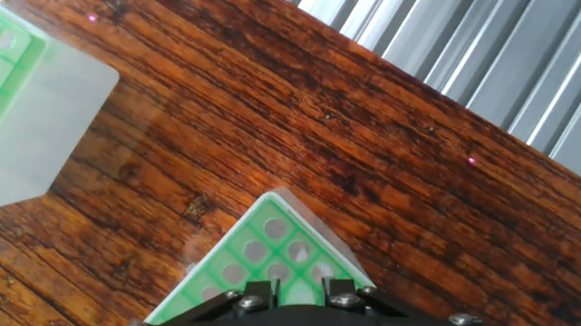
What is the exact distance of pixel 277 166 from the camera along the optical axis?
16.23 inches

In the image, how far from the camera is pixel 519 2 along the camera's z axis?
1.336 feet

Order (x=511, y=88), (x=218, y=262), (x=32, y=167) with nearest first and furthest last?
(x=218, y=262)
(x=32, y=167)
(x=511, y=88)

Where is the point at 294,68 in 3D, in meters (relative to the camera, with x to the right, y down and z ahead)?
(0.004, -0.078, 0.410)

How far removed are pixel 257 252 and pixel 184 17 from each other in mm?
224

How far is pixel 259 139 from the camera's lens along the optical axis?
41.2 cm

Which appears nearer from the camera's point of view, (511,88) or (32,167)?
(32,167)

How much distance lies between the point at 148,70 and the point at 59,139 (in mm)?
87

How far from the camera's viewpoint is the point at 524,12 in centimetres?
40.7

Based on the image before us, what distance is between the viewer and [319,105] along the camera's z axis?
1.345 feet

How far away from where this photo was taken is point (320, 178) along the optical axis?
16.19 inches

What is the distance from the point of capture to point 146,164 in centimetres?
41.6

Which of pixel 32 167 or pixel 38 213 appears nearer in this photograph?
pixel 32 167

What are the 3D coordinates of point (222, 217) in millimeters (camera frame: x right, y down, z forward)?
(-55, 45, 415)

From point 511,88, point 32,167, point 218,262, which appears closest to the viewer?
point 218,262

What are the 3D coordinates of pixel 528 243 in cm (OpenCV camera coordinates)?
(19.4, 6.5, 40.8)

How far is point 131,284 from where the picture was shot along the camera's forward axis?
1.371ft

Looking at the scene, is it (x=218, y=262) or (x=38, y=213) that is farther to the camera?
(x=38, y=213)

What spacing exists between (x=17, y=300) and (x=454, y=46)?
16.24 inches

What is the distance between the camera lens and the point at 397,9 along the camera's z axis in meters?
0.41

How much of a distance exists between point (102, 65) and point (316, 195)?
19.2 cm

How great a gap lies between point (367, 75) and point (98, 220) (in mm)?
249

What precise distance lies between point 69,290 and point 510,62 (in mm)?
405
